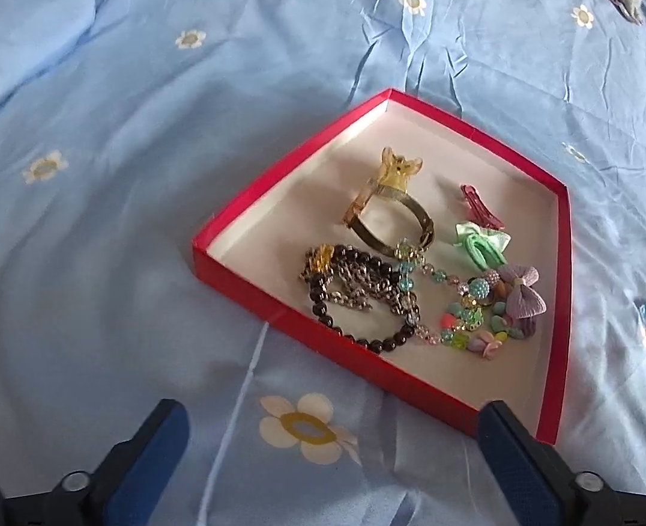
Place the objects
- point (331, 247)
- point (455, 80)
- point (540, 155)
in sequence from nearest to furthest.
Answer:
point (331, 247) < point (540, 155) < point (455, 80)

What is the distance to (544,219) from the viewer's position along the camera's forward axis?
0.306 m

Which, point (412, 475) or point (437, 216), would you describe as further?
point (437, 216)

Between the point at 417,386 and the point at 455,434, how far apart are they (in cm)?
3.9

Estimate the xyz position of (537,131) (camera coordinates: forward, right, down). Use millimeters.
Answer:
(434, 296, -192)

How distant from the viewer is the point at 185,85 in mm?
368

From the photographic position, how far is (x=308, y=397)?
16.2 cm

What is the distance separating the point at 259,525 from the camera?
102mm

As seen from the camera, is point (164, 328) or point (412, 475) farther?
point (164, 328)

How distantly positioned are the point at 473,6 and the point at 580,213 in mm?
364

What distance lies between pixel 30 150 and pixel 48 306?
0.220m

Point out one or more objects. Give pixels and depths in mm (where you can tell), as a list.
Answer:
- purple bow (520,294): 208 mm
- colourful bead string (463,327)
- green hair tie (481,245)
- pink clip (479,206): 279 mm
- gold bangle (398,219)
- black bead bracelet (350,327)

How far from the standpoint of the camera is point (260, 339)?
0.176 metres

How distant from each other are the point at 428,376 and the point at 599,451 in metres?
0.122

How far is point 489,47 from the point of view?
1.509 feet

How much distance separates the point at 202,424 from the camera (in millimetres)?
127

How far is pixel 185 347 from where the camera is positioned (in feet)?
0.548

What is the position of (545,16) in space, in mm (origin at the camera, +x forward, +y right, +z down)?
(429, 358, -422)
